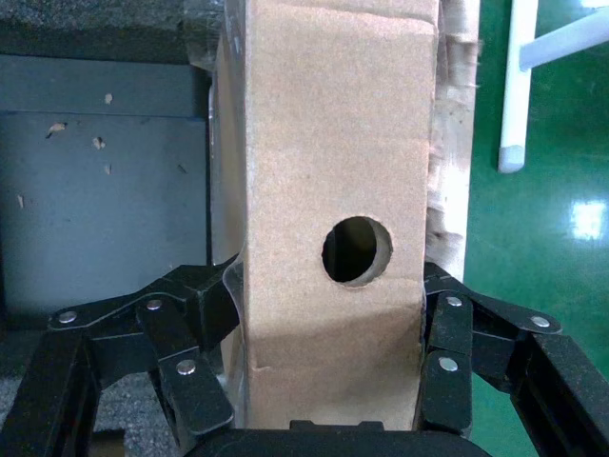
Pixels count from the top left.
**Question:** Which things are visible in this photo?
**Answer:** A cardboard box with a round hole, black gripper jaws, a dark grey surface with small scraps on it, white tubing and a shiny floor are visible.

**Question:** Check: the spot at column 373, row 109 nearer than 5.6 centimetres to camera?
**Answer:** no

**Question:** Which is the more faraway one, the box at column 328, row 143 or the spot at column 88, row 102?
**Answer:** the spot at column 88, row 102

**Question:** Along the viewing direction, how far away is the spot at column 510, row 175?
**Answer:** 123.2 centimetres

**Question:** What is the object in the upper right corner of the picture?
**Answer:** White tubing

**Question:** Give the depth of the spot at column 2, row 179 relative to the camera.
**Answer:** 32.2 centimetres

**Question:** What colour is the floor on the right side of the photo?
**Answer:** The floor on the right side is green.

